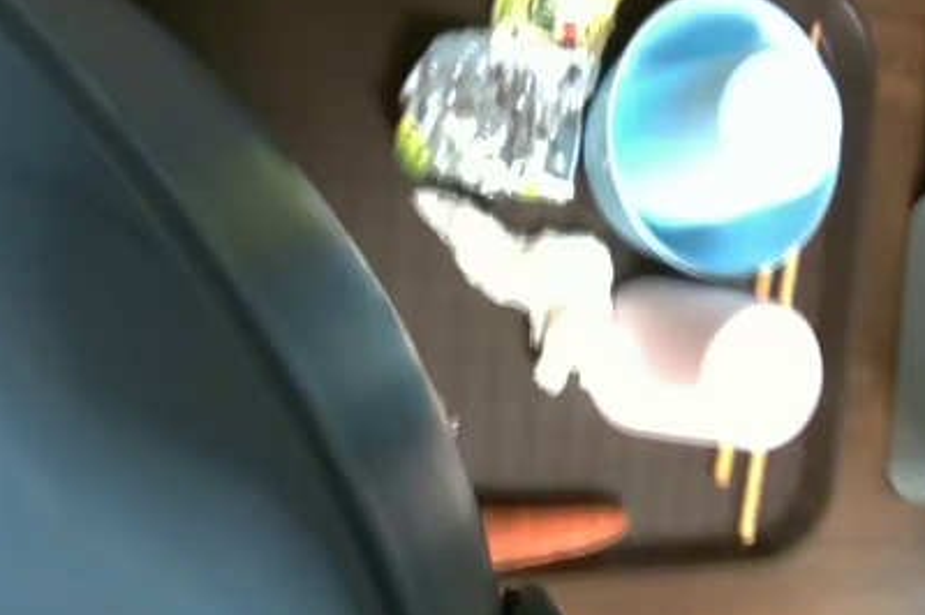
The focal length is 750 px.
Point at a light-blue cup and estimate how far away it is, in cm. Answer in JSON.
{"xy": [713, 116], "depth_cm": 27.4}
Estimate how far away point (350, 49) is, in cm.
30.9
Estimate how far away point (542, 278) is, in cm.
32.2
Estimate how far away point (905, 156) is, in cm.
41.8
